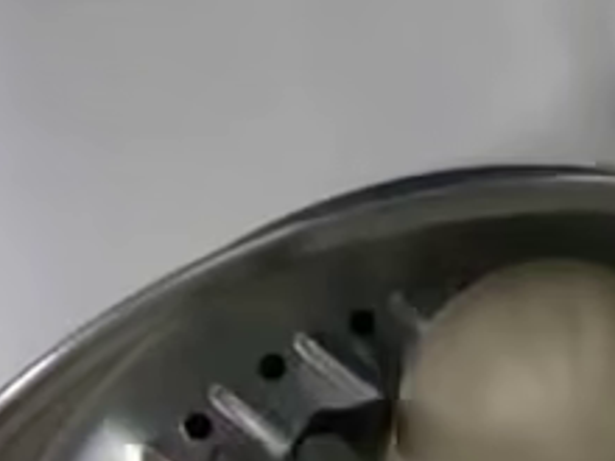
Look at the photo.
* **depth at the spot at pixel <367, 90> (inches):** 14.9
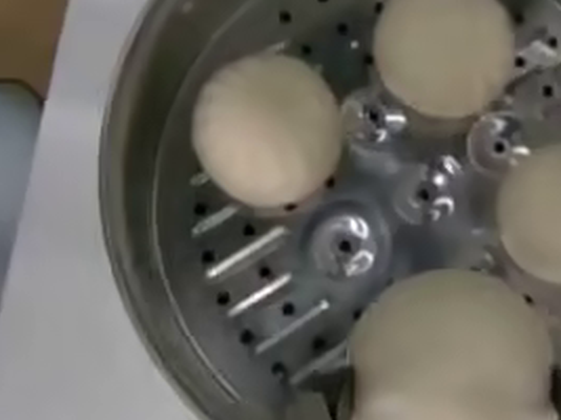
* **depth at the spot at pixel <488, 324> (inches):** 8.7
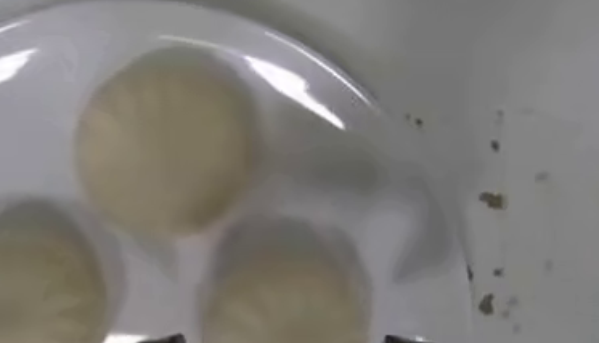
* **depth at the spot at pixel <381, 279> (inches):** 10.3
